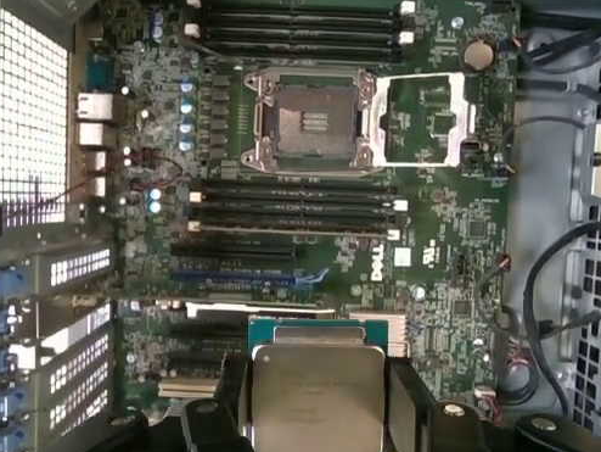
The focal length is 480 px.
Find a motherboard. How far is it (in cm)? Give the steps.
Pixel: (310, 169)
Endpoints: (110, 201), (506, 201)
Size in the image = 506 - 110 = 396 px
Actual size: about 29.0 cm
Depth = focal length * actual size / size in the image = 480 * 29.0 / 396 = 35.2 cm
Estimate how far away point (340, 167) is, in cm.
34.8
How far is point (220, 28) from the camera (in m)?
0.342
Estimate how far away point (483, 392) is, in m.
0.352
